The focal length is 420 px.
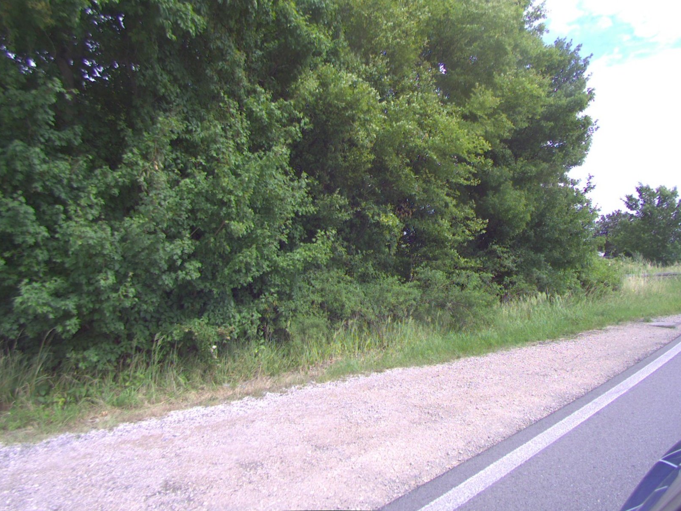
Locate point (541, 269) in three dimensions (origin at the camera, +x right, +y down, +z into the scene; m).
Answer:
(6.00, 0.39, 12.75)

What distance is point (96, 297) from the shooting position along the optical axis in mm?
4791

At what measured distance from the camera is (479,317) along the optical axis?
27.7 ft

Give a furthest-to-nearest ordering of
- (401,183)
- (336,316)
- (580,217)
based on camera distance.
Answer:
(580,217) → (401,183) → (336,316)

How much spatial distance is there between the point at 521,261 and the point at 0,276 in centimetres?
1220

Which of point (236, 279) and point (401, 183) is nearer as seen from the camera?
point (236, 279)

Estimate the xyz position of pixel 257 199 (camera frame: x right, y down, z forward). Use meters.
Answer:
(-1.42, -0.91, 7.12)

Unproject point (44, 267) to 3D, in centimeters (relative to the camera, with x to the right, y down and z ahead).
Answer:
(-348, 13, 490)

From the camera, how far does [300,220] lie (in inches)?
342

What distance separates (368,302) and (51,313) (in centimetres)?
621

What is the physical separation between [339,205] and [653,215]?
127 feet

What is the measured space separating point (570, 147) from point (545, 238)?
3.38 metres

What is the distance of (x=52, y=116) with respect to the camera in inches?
169

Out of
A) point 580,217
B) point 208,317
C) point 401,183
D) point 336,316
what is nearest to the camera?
point 208,317

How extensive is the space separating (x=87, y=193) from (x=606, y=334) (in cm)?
933

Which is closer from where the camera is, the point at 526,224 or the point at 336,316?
the point at 336,316

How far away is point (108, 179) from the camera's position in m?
4.96

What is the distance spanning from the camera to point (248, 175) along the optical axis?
5.50m

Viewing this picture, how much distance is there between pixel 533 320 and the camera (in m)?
10.6

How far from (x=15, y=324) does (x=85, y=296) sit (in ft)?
5.61

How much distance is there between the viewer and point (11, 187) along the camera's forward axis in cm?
457

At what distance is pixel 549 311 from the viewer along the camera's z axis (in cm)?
1149

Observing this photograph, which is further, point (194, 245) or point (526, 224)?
point (526, 224)
